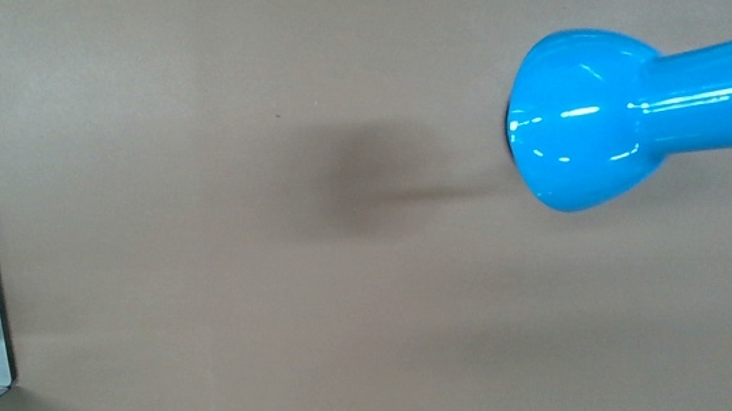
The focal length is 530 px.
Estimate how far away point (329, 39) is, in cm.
54.0
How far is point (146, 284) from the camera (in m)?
0.589
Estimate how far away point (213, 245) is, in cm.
58.1
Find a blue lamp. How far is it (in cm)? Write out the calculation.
Pixel: (601, 106)
Edges: (619, 34), (619, 194)
Size in pixels = 194 - 34 = 160 px
Real size ≈ 9.5 cm
Distance from the camera = focal length * real size / size in pixels = 530 * 9.5 / 160 = 31.5 cm
